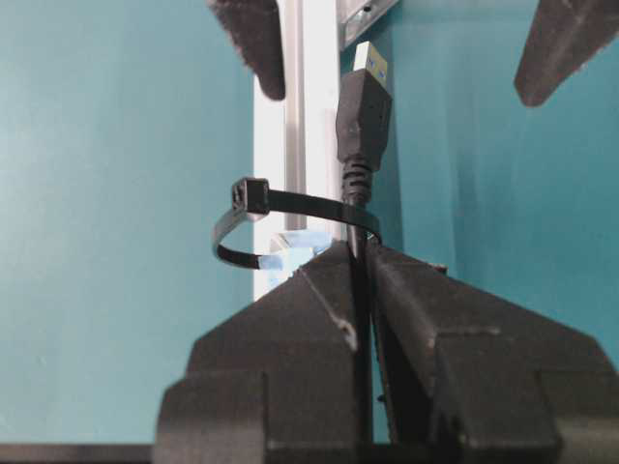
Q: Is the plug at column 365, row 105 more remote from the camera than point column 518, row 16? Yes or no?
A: No.
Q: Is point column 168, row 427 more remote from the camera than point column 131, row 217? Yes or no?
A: No.
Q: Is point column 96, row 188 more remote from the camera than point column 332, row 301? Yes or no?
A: Yes.
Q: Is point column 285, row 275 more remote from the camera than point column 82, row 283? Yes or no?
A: No.
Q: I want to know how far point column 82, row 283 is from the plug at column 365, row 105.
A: I'd say 0.123 m.
